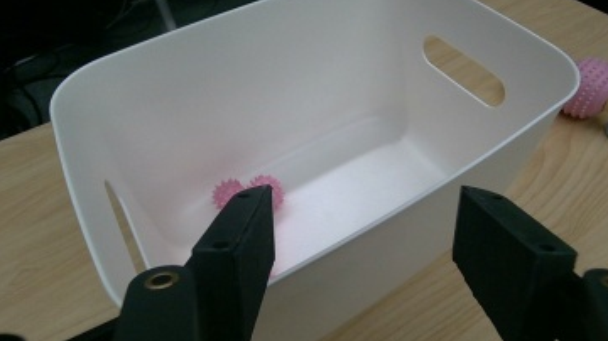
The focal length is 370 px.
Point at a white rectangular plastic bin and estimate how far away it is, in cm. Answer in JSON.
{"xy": [291, 90], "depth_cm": 31.3}
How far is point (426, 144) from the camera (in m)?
0.345
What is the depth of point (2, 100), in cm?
129.7
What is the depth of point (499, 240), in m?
0.081
